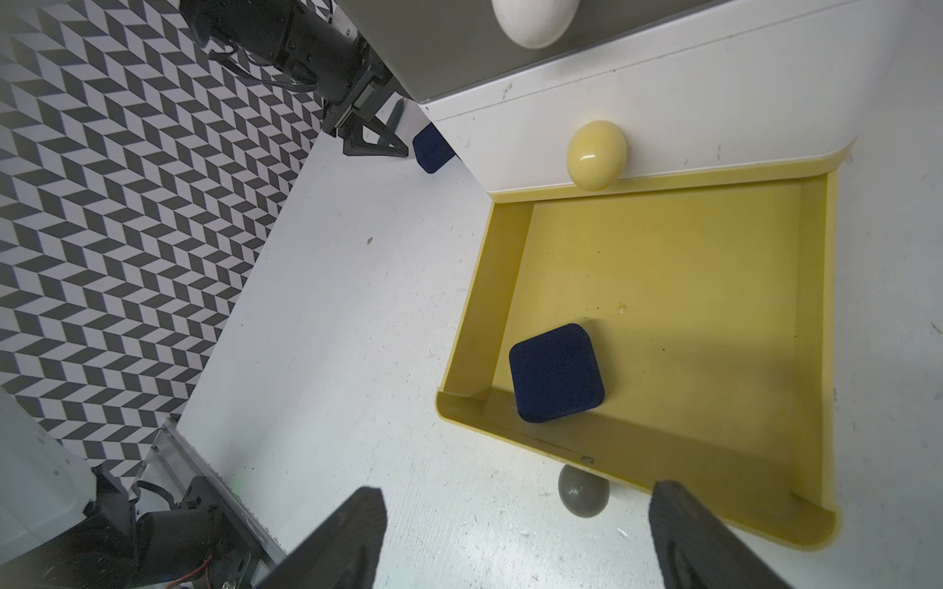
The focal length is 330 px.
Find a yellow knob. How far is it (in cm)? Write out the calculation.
Position in the image: (597, 152)
Edge pixels: (567, 150), (625, 160)
Size in pixels = √((625 - 567)² + (160 - 150)²) = 59 px
Actual size ≈ 2.7 cm
Depth = focal length · actual size / size in pixels = 330 · 2.7 / 59 = 15.1 cm
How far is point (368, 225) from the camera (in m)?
0.44
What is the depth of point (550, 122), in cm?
16.3
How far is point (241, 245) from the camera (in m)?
0.60
